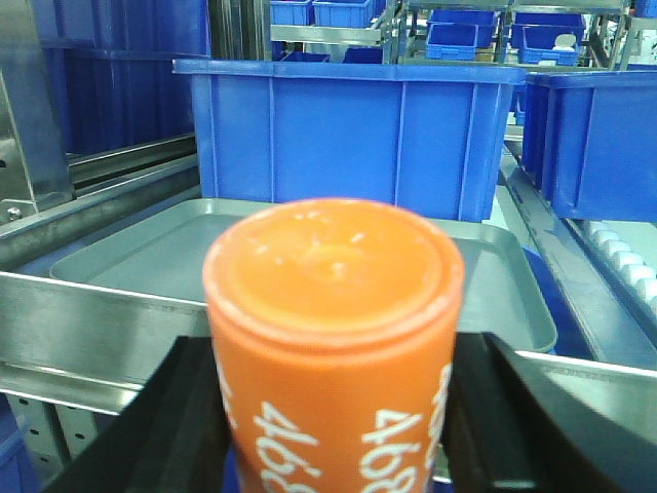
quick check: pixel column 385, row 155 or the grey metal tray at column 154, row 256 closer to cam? The grey metal tray at column 154, row 256 sits closer.
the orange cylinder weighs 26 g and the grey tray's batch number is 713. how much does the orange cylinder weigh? 26 g
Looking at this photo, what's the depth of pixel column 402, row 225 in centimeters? The depth is 10.2 centimeters.
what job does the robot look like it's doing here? picking and placing an item
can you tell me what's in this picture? a close-up orange cylinder with pale printed numbers sits in front of a shallow grey tray, with blue bins and metal rails behind it.
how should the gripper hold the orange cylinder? grip it gently around its sides so it doesn't get squashed or slip.
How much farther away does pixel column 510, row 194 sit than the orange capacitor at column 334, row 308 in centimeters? Around 55.9 centimeters deeper.
